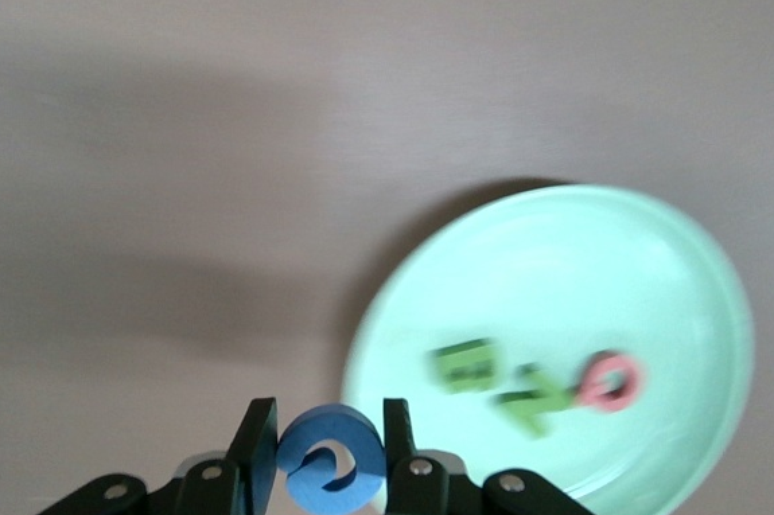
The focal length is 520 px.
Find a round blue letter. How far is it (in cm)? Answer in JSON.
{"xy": [330, 460], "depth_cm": 14.5}
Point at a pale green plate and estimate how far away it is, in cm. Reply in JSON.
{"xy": [561, 355], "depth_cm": 26.5}
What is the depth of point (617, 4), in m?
0.238
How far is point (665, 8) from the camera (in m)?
0.241
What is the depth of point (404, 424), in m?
0.140
